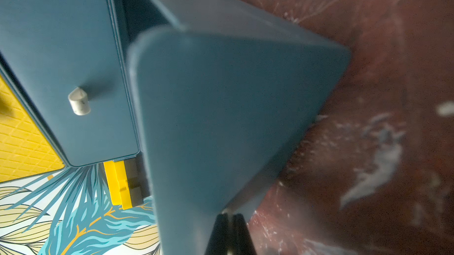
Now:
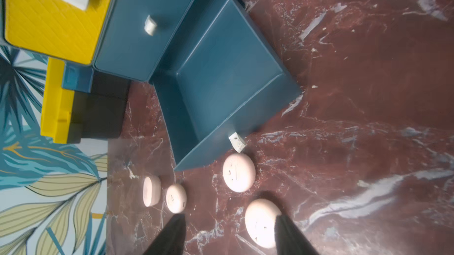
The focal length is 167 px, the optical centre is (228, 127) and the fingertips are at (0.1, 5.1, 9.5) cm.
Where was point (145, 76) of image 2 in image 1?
[132, 147]
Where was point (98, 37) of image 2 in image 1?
[46, 141]
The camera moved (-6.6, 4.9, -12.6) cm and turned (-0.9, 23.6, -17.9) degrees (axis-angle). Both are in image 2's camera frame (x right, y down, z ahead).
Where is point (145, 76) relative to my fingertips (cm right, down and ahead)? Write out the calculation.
Match in image 1: (132, 147)
Lens distortion: small
Corrected for the turn = (132, 147) rotated by (0.9, -23.6, 17.9) degrees = (1, 94)
Parallax in x = 1 - 145 = -144 px
Pixels from centre = 1 - 228 = -227 px
Depth = (focal length * move right - pixels from centre * move ahead) / parallax = (167 * (-6.6) - (-227) * (-12.6)) / (-144) = (-1102.2 - 2860.2) / (-144) = -3962.4 / (-144) = 27.5 cm
Right of the camera ~ -13.7 cm
Down from the camera ~ -7.7 cm
From the fingertips = (right, down, depth) - fingertips = (-13.7, -7.7, 27.5) - (0.1, 5.1, 9.5) = (-13.8, -12.8, 18.0) cm
If I closed now, would that point be between the fingertips? no
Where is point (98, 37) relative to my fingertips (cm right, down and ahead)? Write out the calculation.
Match in image 1: (46, 141)
Lens distortion: small
Corrected for the turn = (46, 141) rotated by (0.9, -23.6, 17.9) degrees = (-245, 16)
Parallax in x = -245 - 98 = -343 px
Pixels from centre = -245 - 228 = -473 px
Depth = (focal length * move right - pixels from centre * move ahead) / parallax = (167 * (-6.6) - (-473) * (-12.6)) / (-343) = (-1102.2 - 5959.8) / (-343) = -7062 / (-343) = 20.6 cm
Right of the camera ~ -16.1 cm
Down from the camera ~ -10.4 cm
From the fingertips = (right, down, depth) - fingertips = (-16.1, -10.4, 20.6) - (0.1, 5.1, 9.5) = (-16.2, -15.5, 11.1) cm
If I closed now, would that point be between the fingertips? no
